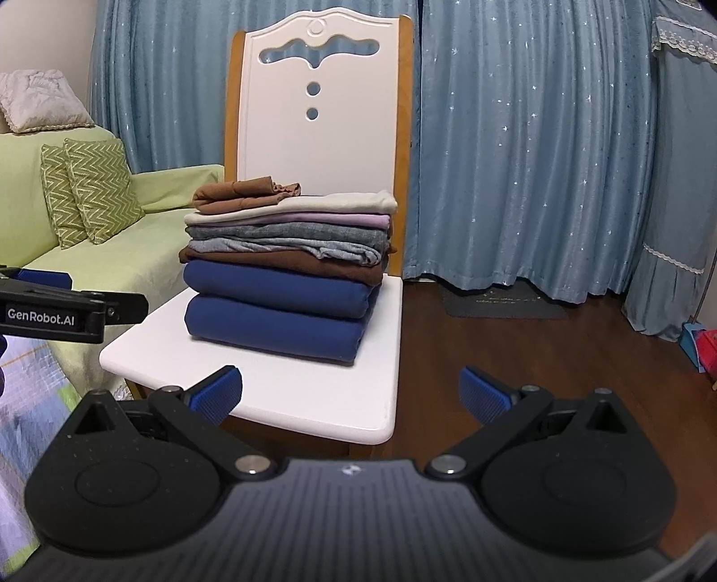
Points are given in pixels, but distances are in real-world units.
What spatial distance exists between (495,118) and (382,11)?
0.61 m

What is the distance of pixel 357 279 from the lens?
40.0cm

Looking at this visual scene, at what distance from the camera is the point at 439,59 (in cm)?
99.1

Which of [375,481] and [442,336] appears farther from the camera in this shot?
[442,336]

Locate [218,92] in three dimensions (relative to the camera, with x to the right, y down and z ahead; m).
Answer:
(-0.593, -0.872, 1.145)

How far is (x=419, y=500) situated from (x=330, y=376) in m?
0.38

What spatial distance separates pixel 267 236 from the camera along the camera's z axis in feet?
1.31

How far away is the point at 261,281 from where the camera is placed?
0.41 m

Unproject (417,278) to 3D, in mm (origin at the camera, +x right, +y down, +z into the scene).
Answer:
(286, -78, 1548)

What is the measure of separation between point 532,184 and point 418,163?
54.0 centimetres

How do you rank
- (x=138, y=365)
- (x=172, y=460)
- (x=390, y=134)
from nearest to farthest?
1. (x=172, y=460)
2. (x=138, y=365)
3. (x=390, y=134)

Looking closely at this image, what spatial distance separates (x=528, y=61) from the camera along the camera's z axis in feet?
3.13

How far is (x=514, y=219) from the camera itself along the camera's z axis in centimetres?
133.8

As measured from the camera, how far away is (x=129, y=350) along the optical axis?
1.337ft

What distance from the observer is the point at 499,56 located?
0.94m

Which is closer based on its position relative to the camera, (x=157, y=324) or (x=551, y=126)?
(x=157, y=324)

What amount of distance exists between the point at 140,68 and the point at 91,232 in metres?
0.87
